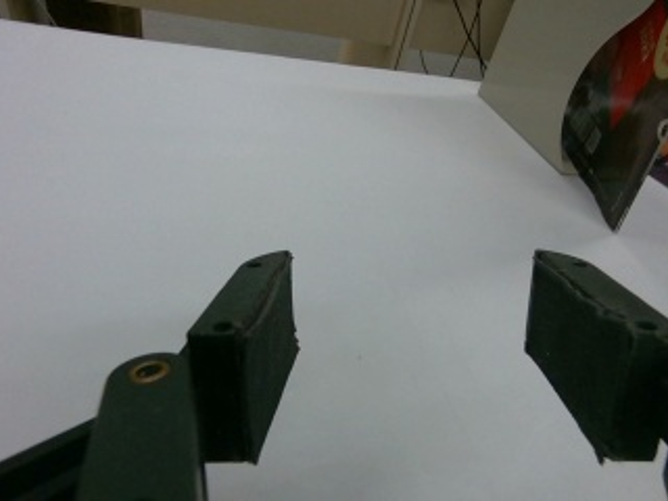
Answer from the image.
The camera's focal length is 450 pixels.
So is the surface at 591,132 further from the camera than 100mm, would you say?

Yes

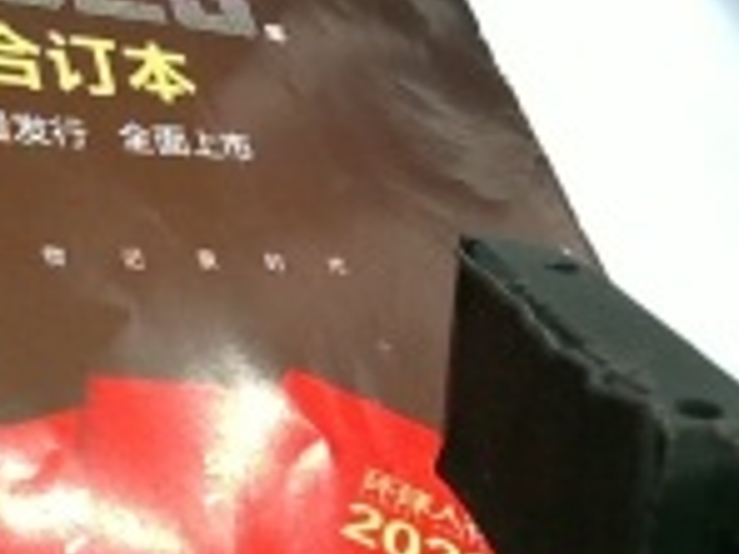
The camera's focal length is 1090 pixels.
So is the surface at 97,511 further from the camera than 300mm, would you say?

No

